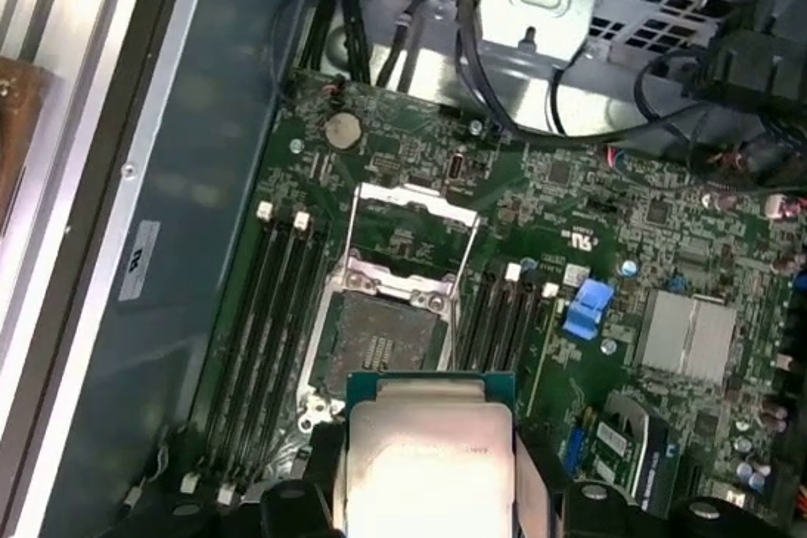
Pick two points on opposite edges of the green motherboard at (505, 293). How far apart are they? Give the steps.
Actual size ~ 30.6 cm
Edge pixels: (230, 275), (785, 313)
Apparent size = sqrt((785 - 230)**2 + (313 - 275)**2) = 556 px
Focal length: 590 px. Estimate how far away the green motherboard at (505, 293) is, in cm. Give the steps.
Depth = focal length * actual size / apparent size = 590 * 30.6 / 556 = 32.5 cm
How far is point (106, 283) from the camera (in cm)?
17.5
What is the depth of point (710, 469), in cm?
31.2
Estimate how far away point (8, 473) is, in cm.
16.9
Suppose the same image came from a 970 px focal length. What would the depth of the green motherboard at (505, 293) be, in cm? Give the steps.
Depth = focal length * actual size / apparent size = 970 * 30.6 / 556 = 53.4 cm
